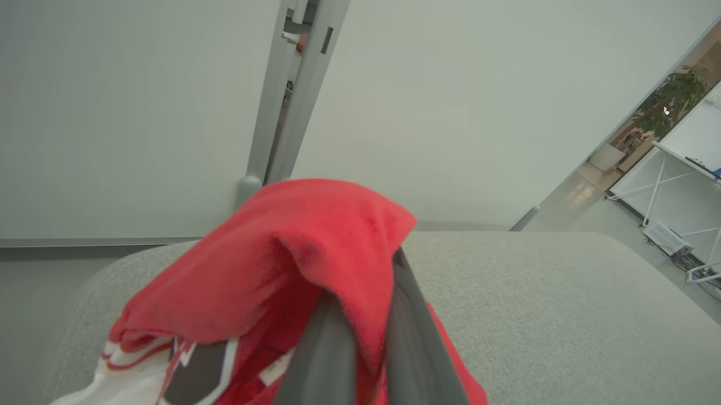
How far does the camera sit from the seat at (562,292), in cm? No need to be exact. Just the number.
35
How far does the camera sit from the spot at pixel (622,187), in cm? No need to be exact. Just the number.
285
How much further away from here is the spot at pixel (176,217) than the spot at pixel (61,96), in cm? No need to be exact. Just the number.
17
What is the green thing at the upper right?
A potted plant
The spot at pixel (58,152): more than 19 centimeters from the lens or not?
Yep
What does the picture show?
A gripper holds a red cloth with a white and dark printed part above a grey speckled surface, with pale panels behind and a plant in the background at the upper right.
